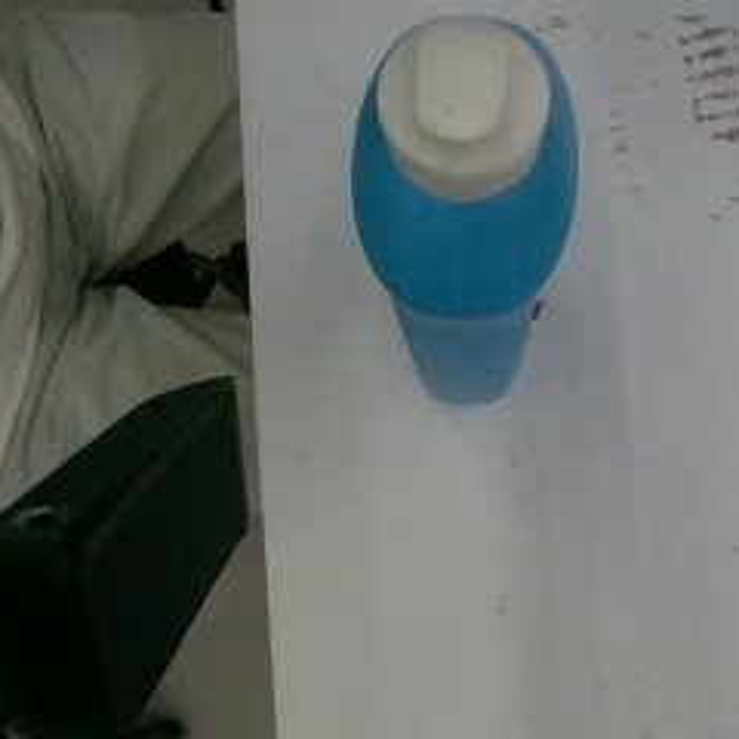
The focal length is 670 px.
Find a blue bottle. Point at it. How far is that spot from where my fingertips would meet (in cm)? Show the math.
Where the fingertips would meet: pixel (526, 407), depth ≈ 11.2 cm
Blue bottle: pixel (466, 140), depth ≈ 11.6 cm
Ahead = object depth - fingertip depth = 11.6 - 11.2 = 0.4 cm
Right of the fingertips ≈ -1.0 cm
Down from the fingertips ≈ -4.6 cm
Distance = √(ahead² + right² + down²) = √(0.4² + (-1.0)² + (-4.6)²) = 4.7 cm
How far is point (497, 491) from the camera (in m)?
0.298
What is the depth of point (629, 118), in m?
0.329
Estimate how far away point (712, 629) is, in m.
0.287
